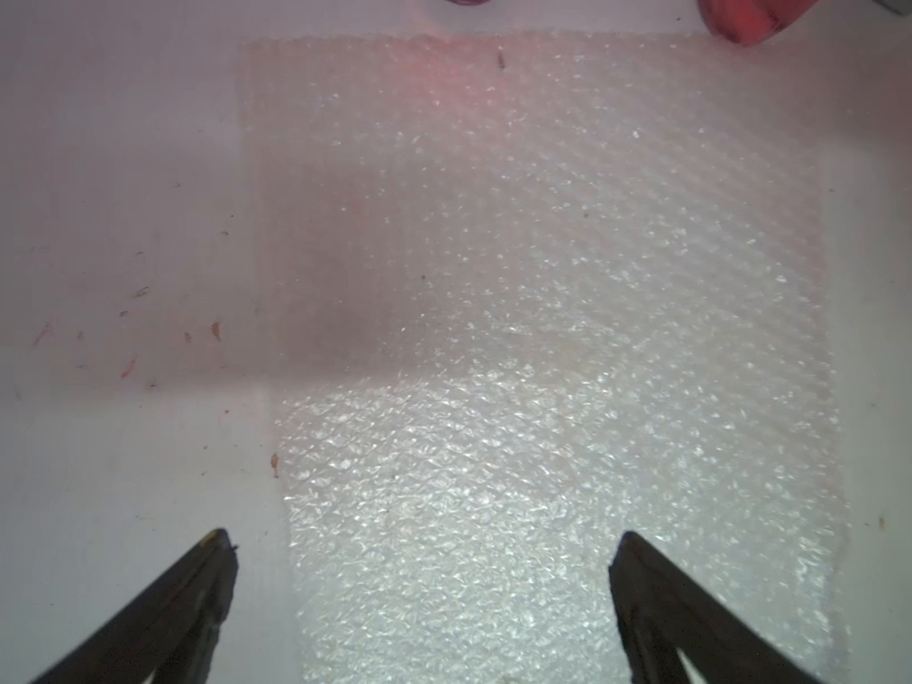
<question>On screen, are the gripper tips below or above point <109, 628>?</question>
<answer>above</answer>
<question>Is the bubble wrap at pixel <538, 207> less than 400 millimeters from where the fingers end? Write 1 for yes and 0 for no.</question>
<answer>1</answer>
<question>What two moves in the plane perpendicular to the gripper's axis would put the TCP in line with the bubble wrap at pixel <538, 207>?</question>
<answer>right: 61 millimeters, up: 55 millimeters</answer>
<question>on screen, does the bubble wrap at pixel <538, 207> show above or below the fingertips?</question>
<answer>above</answer>
